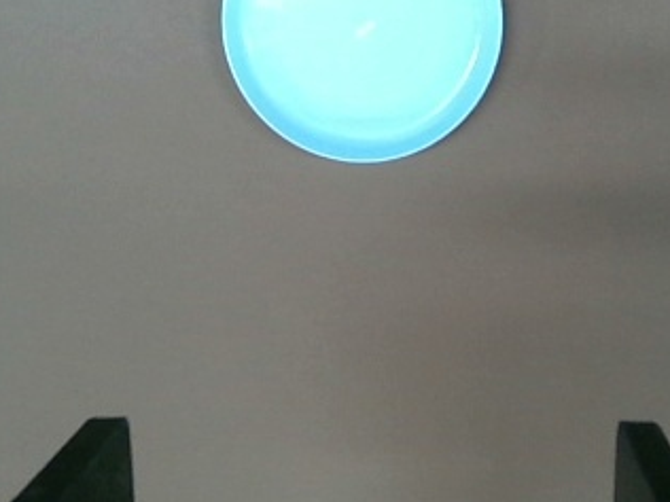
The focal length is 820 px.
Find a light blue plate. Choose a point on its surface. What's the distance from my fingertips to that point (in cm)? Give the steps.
Where the fingertips would meet: pixel (373, 467), depth ≈ 16.4 cm
Light blue plate: pixel (363, 5), depth ≈ 54.9 cm
Forward = object depth − fingertip depth = 54.9 − 16.4 = 38.5 cm
Right of the fingertips ≈ -3.0 cm
Down from the fingertips ≈ -16.4 cm
Total distance = √(forward² + right² + down²) = √(38.5² + (-3.0)² + (-16.4)²) = 42.0 cm
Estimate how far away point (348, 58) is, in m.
0.558
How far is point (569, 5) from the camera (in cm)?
55.8
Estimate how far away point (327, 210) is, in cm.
58.4
